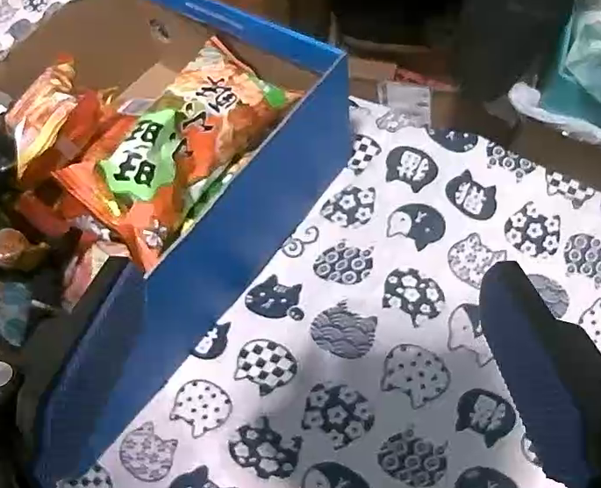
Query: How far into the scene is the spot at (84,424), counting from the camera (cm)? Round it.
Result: 9 cm
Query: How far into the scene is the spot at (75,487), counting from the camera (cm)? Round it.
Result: 31 cm
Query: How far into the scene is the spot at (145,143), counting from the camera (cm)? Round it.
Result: 29 cm
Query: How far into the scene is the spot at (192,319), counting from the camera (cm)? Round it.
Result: 32 cm
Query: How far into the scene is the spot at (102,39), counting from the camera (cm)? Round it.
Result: 41 cm
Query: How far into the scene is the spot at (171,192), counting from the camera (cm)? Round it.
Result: 31 cm
